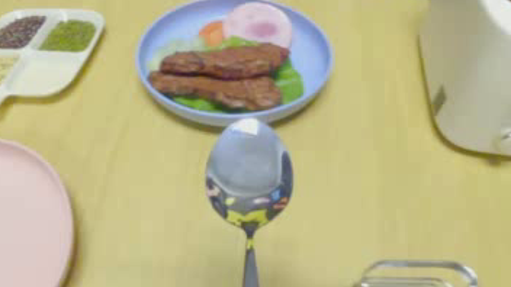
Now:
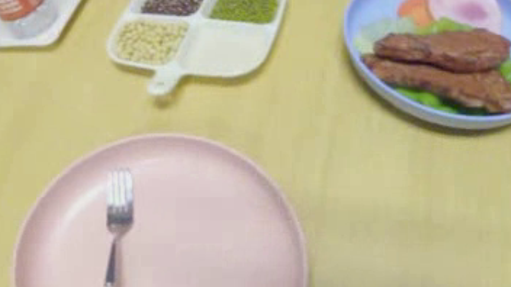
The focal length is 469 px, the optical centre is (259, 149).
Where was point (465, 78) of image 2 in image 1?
[232, 84]
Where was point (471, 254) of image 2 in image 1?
[227, 232]
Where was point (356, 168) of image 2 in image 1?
[132, 164]
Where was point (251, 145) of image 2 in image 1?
[51, 149]
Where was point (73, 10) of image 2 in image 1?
out of view
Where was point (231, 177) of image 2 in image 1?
[27, 172]
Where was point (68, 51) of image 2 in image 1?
out of view
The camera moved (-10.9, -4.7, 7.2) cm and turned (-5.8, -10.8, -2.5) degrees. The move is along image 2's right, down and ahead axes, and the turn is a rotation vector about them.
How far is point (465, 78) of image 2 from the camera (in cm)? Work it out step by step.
Same point in image 1: (232, 84)
Lens distortion: too large to triangulate
Estimated depth ~ 35.1 cm
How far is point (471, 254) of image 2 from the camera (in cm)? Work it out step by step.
Same point in image 1: (227, 232)
Lens distortion: too large to triangulate
Estimated depth ~ 30.4 cm
